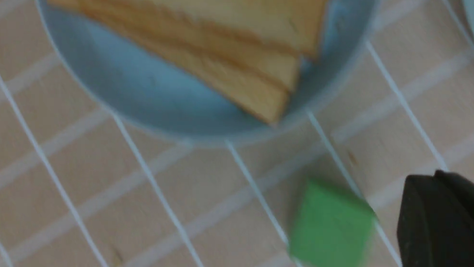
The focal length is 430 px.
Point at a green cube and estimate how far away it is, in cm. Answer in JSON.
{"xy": [335, 220], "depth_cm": 21.1}
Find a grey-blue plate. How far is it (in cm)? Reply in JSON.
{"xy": [149, 92], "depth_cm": 24.6}
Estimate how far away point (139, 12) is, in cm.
19.9
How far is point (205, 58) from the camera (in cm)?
21.2
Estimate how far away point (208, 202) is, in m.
0.25
